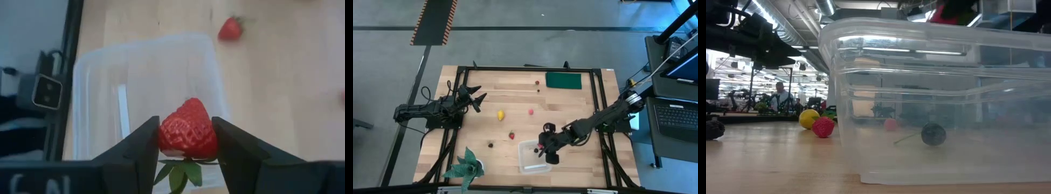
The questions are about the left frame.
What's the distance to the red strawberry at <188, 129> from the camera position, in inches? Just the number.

3.4

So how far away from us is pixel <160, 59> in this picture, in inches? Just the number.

10.9

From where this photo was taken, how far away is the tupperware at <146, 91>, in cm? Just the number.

26.5

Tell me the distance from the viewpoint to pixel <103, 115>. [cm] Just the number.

26.4

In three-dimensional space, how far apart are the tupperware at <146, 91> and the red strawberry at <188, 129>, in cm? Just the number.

18.6

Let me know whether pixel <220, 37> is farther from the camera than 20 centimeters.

Yes.

